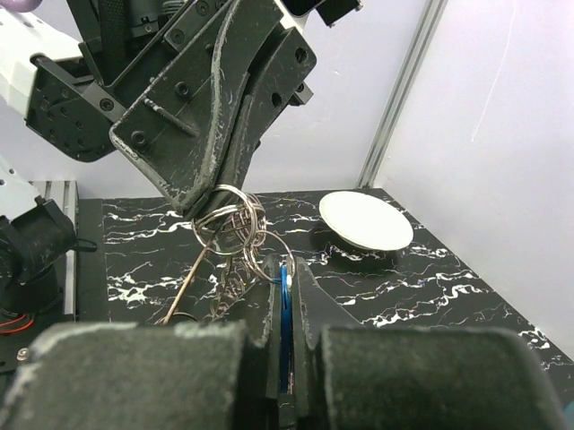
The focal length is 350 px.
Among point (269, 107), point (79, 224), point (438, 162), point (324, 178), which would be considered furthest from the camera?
point (324, 178)

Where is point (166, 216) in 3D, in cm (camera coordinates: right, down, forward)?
(-23.7, -0.5, 66.9)

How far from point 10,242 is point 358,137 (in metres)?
0.77

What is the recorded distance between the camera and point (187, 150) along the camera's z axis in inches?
5.06

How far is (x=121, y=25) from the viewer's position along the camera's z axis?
16.6 centimetres

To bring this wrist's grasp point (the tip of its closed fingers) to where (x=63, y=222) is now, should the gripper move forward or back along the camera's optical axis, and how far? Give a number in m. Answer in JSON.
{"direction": "forward", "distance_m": 0.258}

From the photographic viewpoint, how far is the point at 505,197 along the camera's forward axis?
0.68m

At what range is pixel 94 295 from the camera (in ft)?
1.62

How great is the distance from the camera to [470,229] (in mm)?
759

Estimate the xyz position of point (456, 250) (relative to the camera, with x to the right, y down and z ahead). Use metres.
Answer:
(0.377, 0.072, 0.797)

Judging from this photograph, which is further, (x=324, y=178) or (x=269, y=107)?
(x=324, y=178)

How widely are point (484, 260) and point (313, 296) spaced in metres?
0.76

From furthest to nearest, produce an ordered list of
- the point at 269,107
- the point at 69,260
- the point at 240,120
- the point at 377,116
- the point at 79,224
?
the point at 377,116
the point at 79,224
the point at 69,260
the point at 269,107
the point at 240,120

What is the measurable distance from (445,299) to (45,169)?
79.7cm

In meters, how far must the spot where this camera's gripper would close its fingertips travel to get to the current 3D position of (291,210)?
0.64

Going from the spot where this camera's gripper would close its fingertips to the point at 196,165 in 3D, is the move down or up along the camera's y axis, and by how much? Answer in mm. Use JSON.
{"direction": "up", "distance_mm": 37}

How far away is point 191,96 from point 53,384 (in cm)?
15.4

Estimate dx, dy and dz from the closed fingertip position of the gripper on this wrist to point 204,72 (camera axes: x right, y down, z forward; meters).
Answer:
(-0.039, -0.088, 0.015)

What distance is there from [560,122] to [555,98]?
0.04m

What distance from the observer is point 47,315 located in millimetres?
439

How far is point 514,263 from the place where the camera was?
2.232 feet

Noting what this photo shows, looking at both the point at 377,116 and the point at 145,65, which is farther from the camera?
the point at 377,116

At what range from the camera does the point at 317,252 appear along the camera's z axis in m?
0.69

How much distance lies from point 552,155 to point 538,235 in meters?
0.14

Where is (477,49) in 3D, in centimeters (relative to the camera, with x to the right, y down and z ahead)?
(37.8, -34.2, 70.2)

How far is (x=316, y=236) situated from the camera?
2.387 feet

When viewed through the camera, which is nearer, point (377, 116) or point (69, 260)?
point (69, 260)
